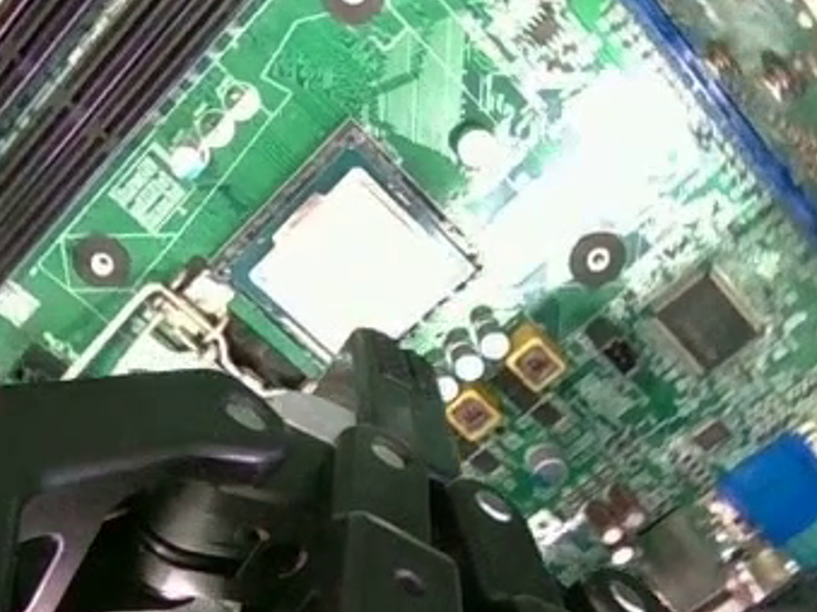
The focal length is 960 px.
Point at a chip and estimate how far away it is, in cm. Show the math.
Pixel: (700, 312)
Edges: (675, 343), (735, 299)
Size in the image = √((735 - 675)² + (343 - 299)²) = 74 px
Actual size ≈ 1.6 cm
Distance = focal length × actual size / size in the image = 960 × 1.6 / 74 = 20.8 cm
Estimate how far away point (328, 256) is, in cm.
19.8
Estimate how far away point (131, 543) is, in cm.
11.0
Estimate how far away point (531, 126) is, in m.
0.19
